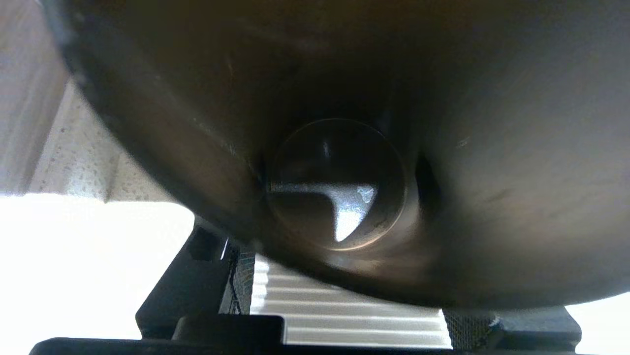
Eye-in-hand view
- farther of the point at (103,137) and the point at (68,279): the point at (103,137)
- the point at (27,18) to the point at (157,269) dist: 16 centimeters
- distance from camera to the point at (27,18): 17 centimeters
- the point at (51,124) camera range: 19 centimeters
- the point at (67,315) range from camera: 18 centimeters
- depth reading for the point at (157,269): 20 centimeters
- the point at (69,305) camera distance: 18 centimeters
